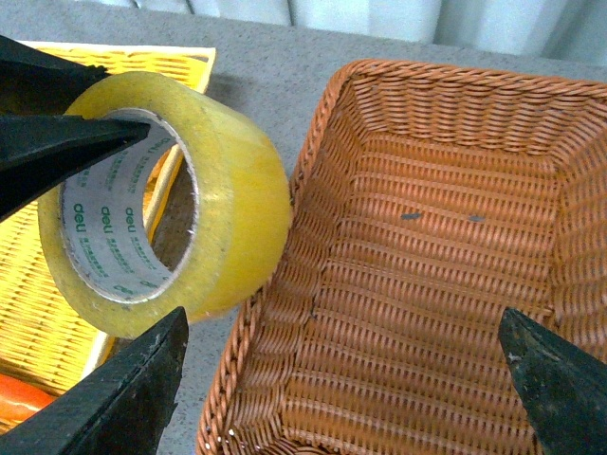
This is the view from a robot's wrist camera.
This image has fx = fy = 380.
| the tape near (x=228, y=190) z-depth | 0.140 meters |
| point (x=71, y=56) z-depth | 0.417 meters |
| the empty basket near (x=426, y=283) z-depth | 0.297 meters |
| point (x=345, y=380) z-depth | 0.276 meters |
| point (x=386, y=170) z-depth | 0.345 meters |
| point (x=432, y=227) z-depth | 0.315 meters |
